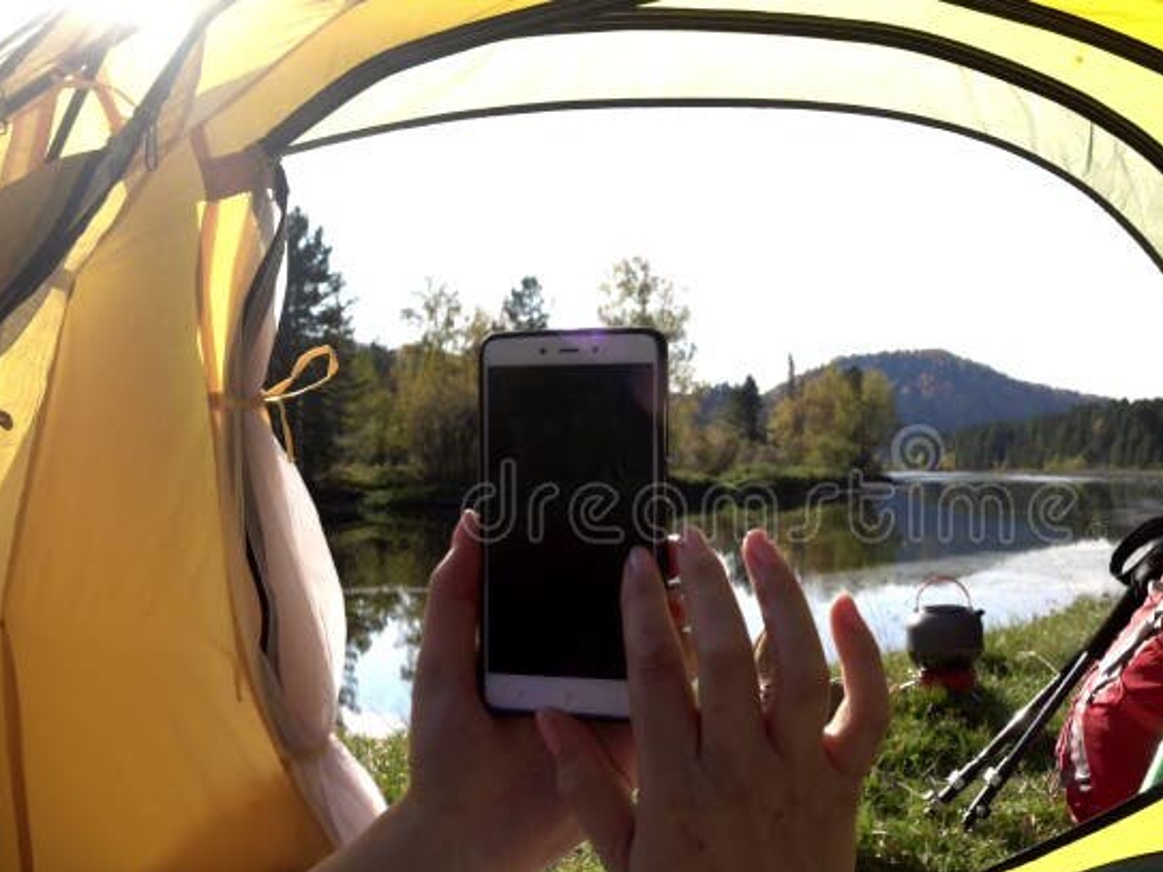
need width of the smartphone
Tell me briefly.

7.3 cm, roughly.

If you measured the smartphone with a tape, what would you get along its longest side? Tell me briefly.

14.8 cm or so.

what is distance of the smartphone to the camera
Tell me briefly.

It's 60.4 cm away.

